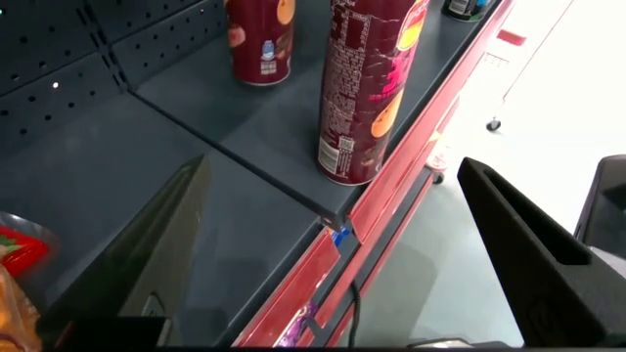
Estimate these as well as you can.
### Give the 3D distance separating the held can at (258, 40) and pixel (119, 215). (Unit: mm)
The straight-line distance between the held can at (258, 40) and pixel (119, 215) is 200 millimeters.

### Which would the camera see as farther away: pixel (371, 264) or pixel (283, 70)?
Of pixel (371, 264) and pixel (283, 70), the one farther from the camera is pixel (371, 264).

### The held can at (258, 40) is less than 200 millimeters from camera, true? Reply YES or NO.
NO

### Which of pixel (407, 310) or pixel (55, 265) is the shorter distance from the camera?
In the comparison between pixel (407, 310) and pixel (55, 265), the closer to the camera is pixel (55, 265).

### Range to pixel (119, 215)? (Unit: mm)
Pixel (119, 215) is at a depth of 280 millimeters.

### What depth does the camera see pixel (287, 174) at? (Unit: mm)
Pixel (287, 174) is at a depth of 312 millimeters.

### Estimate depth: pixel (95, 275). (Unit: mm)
Relative to the camera, pixel (95, 275) sits at a depth of 73 millimeters.

